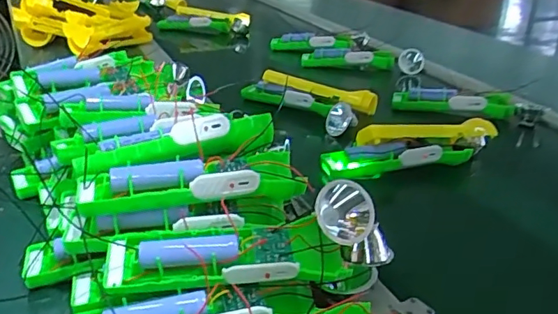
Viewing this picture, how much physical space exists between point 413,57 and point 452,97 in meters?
0.239

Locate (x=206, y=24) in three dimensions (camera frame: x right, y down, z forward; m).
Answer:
(-0.174, -0.316, 1.277)

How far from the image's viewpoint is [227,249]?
0.366 m

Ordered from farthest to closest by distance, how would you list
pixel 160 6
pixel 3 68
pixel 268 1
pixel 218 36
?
pixel 268 1, pixel 160 6, pixel 218 36, pixel 3 68

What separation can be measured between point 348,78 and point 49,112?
0.635m

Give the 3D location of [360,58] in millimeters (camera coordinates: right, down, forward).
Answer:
(151, -182, 990)

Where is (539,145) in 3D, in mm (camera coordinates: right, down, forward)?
(367, -16, 752)

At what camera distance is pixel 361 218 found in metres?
0.361

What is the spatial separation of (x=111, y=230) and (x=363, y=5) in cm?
155.7

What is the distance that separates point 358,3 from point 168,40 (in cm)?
76.0

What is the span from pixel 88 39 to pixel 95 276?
0.759m

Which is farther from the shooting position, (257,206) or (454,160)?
(454,160)

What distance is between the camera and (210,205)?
40.4 centimetres

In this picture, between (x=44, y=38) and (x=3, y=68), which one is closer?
(x=3, y=68)

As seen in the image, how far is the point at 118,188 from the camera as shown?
387 mm

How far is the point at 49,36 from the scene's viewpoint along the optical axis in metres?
1.064

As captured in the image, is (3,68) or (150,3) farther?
(150,3)

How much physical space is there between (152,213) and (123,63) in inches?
13.47

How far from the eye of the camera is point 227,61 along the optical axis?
4.302 feet

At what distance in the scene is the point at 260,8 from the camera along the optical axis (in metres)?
1.800

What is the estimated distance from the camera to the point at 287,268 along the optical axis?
35.6 centimetres

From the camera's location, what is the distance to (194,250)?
1.194ft

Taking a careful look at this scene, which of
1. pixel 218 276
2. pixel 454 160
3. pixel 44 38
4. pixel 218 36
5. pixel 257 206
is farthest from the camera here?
pixel 218 36
